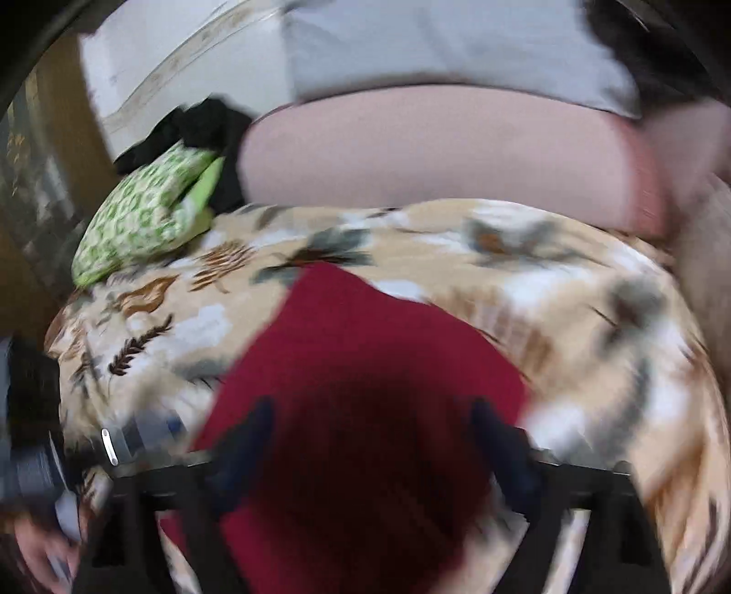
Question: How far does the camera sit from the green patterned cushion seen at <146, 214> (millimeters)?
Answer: It's roughly 354 mm from the lens.

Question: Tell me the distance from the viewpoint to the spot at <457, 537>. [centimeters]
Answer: 11.8 cm or so.

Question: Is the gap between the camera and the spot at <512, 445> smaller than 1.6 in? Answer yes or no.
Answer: no

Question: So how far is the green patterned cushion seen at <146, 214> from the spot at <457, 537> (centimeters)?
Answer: 58.6 cm or so.

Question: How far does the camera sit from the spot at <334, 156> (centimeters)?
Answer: The spot at <334, 156> sits about 35.1 cm away.

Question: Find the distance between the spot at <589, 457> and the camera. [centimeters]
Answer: Roughly 12.8 cm.

